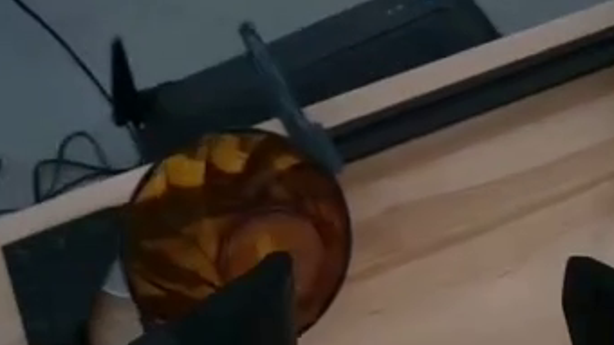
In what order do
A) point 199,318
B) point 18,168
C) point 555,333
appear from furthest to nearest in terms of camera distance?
1. point 18,168
2. point 555,333
3. point 199,318

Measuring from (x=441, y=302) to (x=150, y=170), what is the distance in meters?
0.177

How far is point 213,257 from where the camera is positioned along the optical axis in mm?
242

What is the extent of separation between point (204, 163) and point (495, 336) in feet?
0.630

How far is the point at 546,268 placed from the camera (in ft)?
1.061

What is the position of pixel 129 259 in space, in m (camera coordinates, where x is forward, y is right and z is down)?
(0.239, -0.068, 0.034)

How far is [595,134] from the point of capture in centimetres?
33.6

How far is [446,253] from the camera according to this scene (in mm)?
331

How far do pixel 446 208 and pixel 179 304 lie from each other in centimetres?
16.7

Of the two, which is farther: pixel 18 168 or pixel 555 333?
pixel 18 168

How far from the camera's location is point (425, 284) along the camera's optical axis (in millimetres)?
329

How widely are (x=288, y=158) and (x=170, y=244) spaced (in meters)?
0.057

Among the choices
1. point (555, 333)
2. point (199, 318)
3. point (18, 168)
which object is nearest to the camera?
point (199, 318)

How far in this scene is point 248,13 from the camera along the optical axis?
1.325 m

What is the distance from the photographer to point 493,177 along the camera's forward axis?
337mm

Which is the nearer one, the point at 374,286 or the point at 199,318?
the point at 199,318

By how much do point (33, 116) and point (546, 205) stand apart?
1210 mm

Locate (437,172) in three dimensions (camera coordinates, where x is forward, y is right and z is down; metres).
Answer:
(0.341, 0.078, 0.000)

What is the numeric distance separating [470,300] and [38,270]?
0.779 ft

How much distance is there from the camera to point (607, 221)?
1.066 feet

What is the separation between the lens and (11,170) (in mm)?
1282

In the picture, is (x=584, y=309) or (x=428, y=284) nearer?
(x=584, y=309)

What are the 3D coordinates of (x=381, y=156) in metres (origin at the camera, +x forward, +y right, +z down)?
(0.346, 0.045, -0.010)
